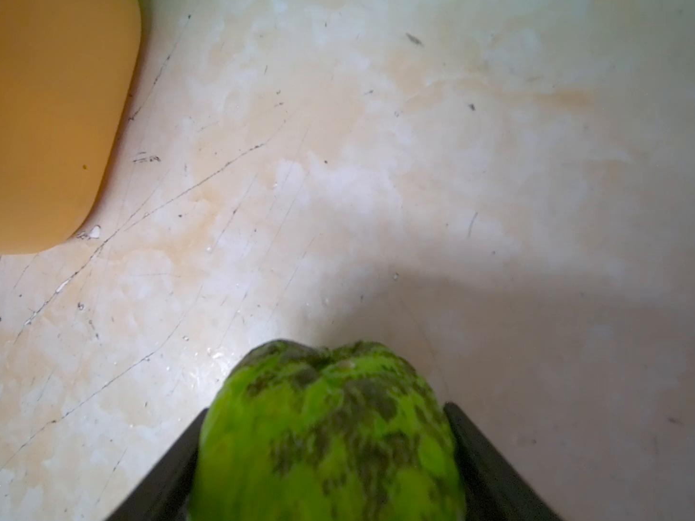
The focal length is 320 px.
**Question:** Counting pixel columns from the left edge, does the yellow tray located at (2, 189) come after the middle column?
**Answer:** no

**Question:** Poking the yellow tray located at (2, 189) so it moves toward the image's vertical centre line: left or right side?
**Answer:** left

